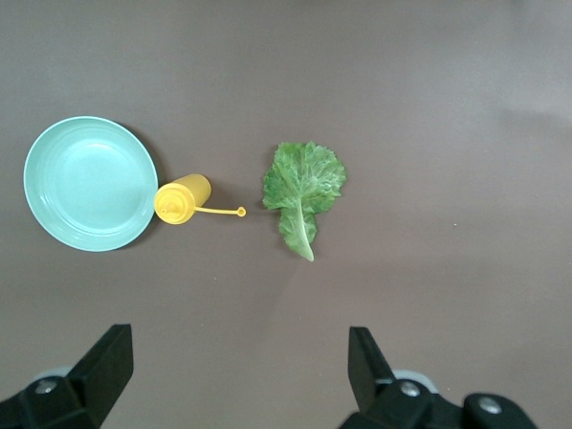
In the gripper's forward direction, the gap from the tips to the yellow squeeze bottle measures 25.7 centimeters.
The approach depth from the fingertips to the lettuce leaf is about 38.4 centimeters.
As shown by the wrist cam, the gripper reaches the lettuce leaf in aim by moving up.
